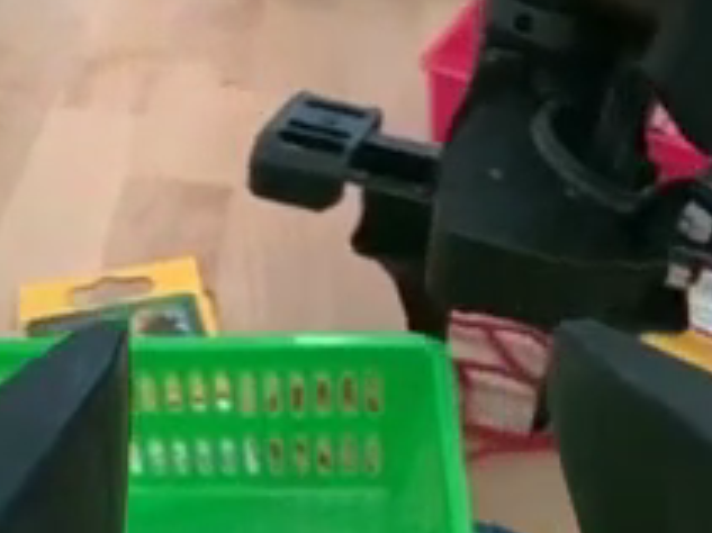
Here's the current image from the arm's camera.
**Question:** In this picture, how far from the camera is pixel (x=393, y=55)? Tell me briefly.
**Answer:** 61.6 cm.

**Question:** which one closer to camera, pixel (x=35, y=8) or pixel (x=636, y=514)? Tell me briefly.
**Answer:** Pixel (x=636, y=514) is nearer the lens.

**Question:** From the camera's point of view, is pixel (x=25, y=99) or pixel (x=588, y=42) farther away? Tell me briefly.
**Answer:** Pixel (x=25, y=99) is further away.

